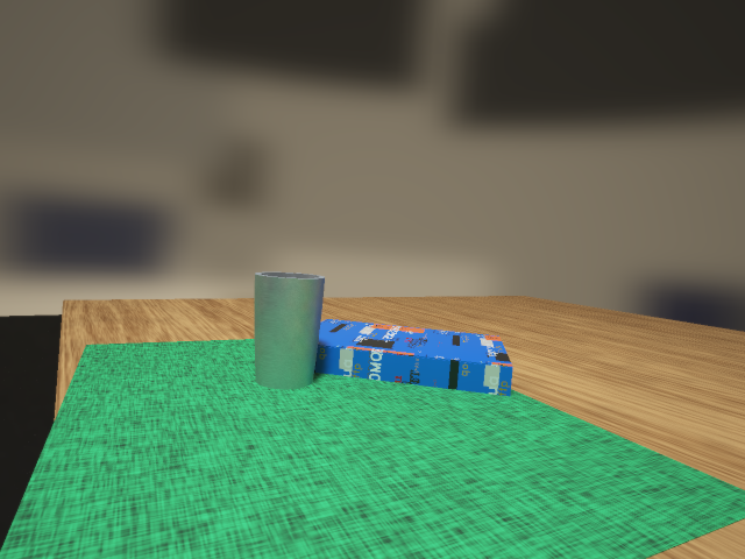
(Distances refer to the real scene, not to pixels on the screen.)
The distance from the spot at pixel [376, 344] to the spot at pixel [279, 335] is 110 mm.
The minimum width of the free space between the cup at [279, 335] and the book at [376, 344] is 7 mm.
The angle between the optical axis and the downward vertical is 85 degrees.
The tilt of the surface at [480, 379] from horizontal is 90 degrees.
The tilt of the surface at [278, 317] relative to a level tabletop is 87 degrees.
